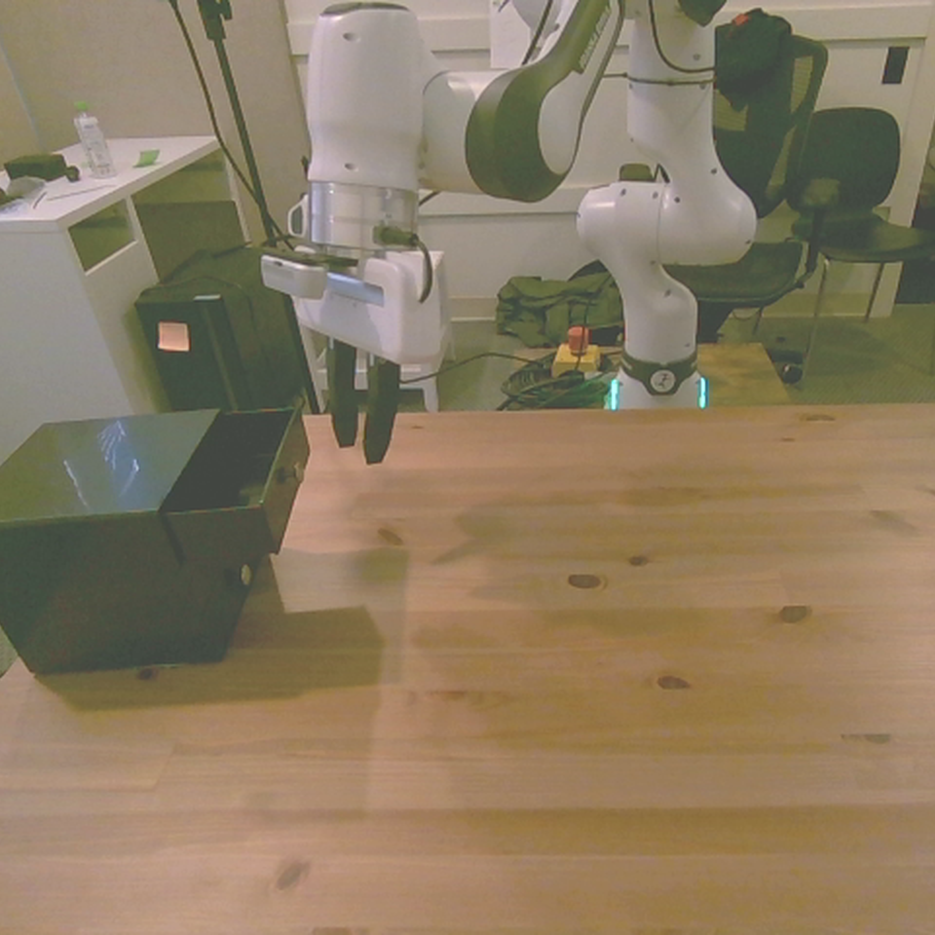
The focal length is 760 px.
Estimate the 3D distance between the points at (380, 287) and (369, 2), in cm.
19.9
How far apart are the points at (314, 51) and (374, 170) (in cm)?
9.1
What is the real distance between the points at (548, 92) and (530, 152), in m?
0.047
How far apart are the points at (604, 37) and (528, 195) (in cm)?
16.9
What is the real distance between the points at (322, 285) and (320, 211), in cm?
8.4
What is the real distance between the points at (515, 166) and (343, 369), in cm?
23.1
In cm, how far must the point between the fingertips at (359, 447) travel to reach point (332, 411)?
4.2
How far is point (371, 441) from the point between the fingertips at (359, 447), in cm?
4.5
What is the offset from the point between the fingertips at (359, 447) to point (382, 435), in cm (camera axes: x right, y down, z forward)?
2.9, -0.9, -3.6
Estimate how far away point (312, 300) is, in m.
0.667
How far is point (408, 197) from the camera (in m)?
0.589
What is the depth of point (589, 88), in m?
0.637
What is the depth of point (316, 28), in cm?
54.9
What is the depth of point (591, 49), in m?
0.628
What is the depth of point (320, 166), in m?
0.569
